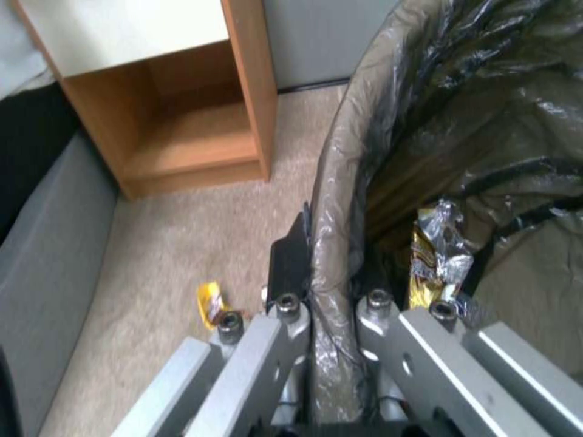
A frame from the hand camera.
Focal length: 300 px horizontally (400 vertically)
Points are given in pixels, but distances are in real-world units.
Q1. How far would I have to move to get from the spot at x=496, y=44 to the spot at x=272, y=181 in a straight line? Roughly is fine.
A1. approx. 0.60 metres

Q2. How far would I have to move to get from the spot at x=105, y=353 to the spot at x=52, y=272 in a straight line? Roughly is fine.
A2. approx. 0.15 metres

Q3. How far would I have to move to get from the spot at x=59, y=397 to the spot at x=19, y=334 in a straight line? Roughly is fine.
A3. approx. 0.12 metres

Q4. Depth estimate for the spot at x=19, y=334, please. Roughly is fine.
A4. approx. 0.49 metres

